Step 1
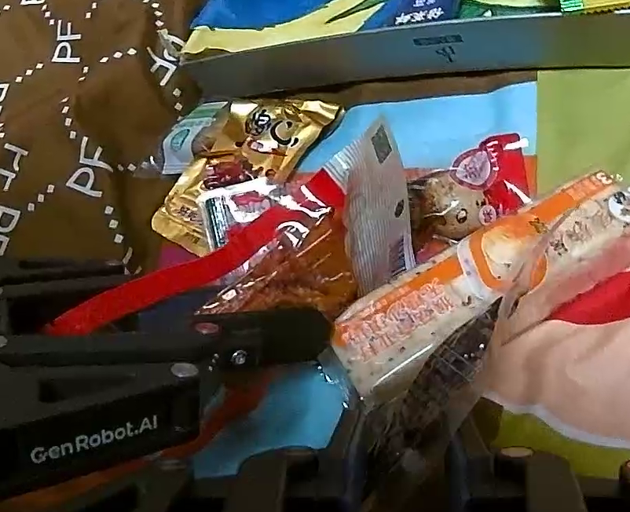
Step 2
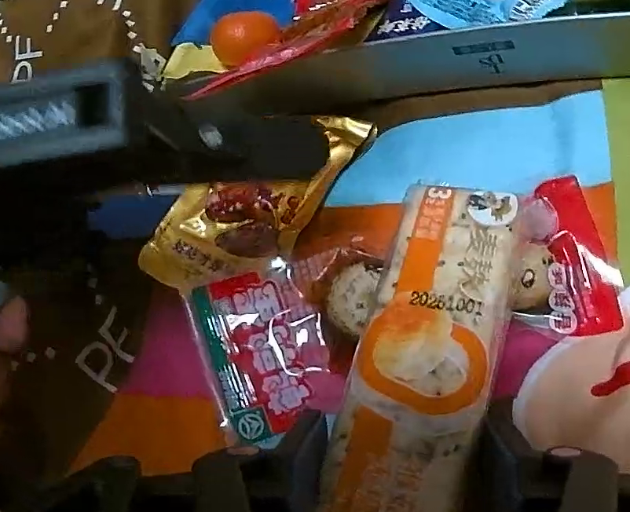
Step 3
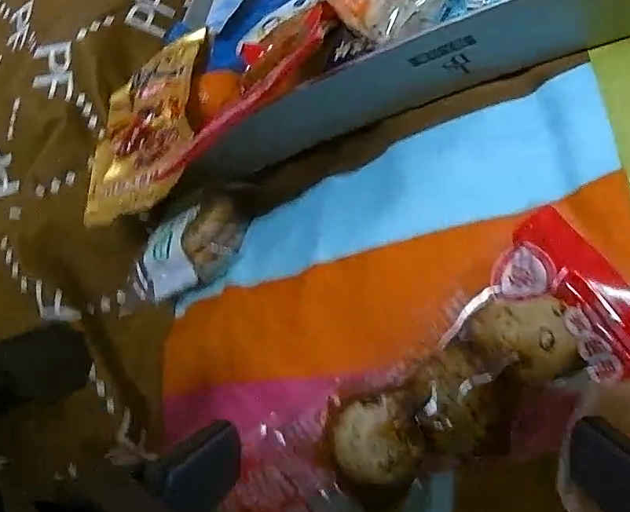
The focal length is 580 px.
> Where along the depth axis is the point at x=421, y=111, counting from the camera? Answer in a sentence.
The camera is 21.0 cm from the point at x=421, y=111.
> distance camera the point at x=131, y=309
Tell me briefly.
Roughly 26.0 cm.
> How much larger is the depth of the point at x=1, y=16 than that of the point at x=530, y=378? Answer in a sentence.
The gap is 19.3 cm.
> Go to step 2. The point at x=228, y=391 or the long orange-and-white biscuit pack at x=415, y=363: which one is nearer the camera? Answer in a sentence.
Pretty sure it's the long orange-and-white biscuit pack at x=415, y=363.
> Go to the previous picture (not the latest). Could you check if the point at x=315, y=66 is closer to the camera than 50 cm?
Yes.
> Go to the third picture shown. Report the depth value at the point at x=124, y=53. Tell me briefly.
30.3 cm or so.
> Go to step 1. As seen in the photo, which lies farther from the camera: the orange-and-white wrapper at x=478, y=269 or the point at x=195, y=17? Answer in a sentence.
The point at x=195, y=17 sits farther back.
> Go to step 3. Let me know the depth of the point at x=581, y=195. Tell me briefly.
16.1 cm, roughly.
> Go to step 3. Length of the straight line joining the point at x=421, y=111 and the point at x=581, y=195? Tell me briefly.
Estimated: 7.2 cm.
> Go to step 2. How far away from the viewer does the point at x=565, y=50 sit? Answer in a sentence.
The point at x=565, y=50 sits about 19.4 cm away.
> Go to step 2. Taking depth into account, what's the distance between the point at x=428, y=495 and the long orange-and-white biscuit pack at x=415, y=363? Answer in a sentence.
I get 2.9 cm.
